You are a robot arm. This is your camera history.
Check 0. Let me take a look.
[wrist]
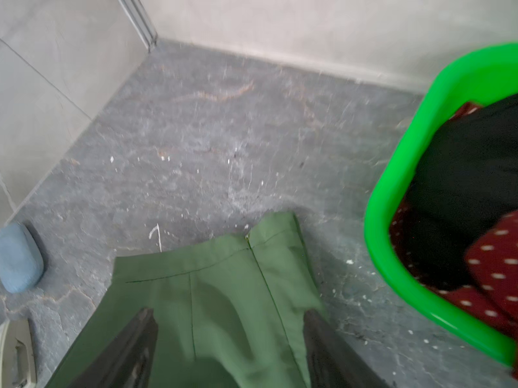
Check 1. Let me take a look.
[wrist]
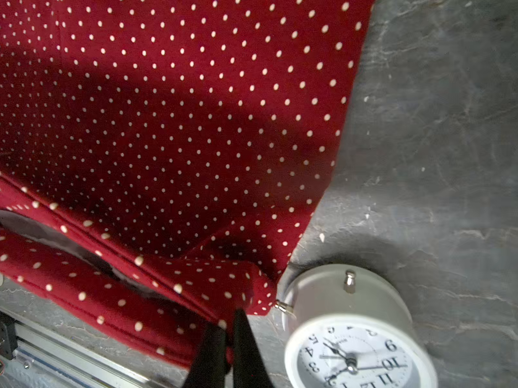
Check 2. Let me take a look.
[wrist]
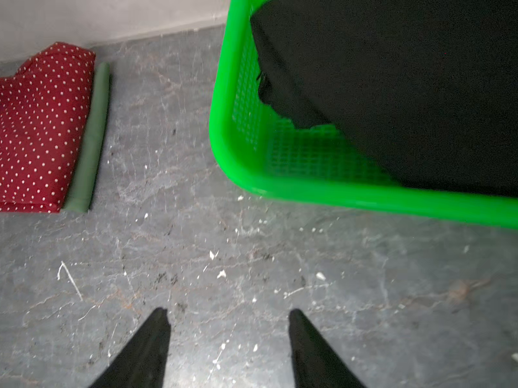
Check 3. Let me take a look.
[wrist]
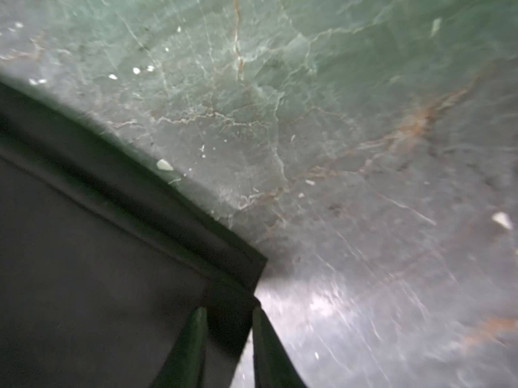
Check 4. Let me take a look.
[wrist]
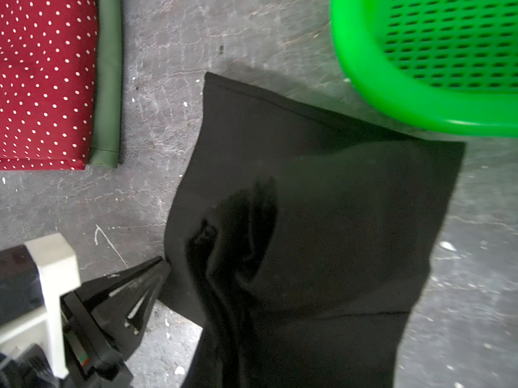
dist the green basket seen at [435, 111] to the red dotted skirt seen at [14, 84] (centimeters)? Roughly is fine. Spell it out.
thirty-three centimetres

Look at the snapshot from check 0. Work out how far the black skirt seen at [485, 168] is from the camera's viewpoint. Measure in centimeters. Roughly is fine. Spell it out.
twenty-one centimetres

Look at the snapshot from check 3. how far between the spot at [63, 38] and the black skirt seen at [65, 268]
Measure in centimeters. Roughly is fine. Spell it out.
eleven centimetres

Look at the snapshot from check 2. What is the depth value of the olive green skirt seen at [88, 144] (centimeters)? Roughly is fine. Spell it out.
thirty centimetres

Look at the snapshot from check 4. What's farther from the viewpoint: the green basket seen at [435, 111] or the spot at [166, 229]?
the spot at [166, 229]

